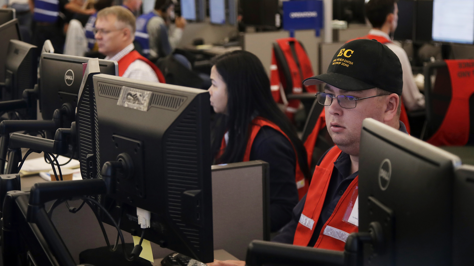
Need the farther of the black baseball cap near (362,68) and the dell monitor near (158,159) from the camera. the black baseball cap
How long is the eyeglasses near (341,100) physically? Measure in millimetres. 179 mm
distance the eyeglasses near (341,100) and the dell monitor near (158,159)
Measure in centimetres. 51.5 cm
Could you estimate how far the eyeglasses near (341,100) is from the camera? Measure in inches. 71.7 in
